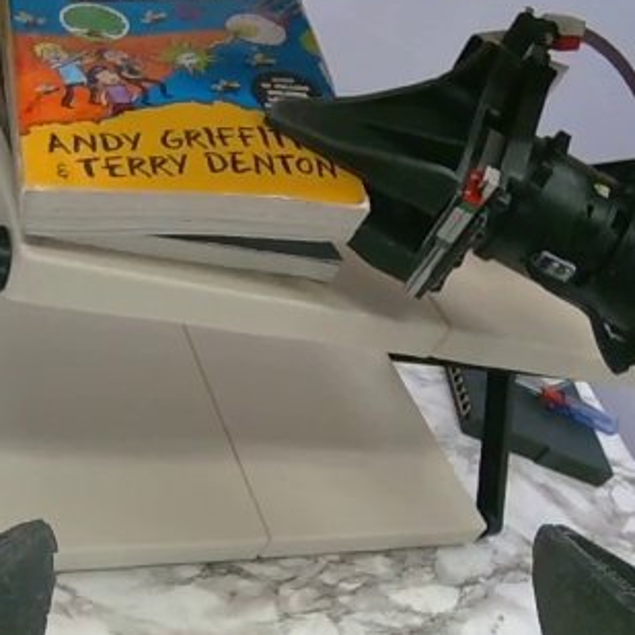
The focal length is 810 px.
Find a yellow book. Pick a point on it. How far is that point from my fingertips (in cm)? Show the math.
Where the fingertips would meet: pixel (292, 543), depth ≈ 14.9 cm
Yellow book: pixel (146, 50), depth ≈ 33.1 cm
Forward = object depth − fingertip depth = 33.1 − 14.9 = 18.2 cm
Right of the fingertips ≈ -6.9 cm
Down from the fingertips ≈ -18.1 cm
Distance = √(forward² + right² + down²) = √(18.2² + (-6.9)² + (-18.1)²) = 26.6 cm
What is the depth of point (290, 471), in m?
0.616
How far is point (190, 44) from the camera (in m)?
0.340
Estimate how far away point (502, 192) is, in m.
0.327
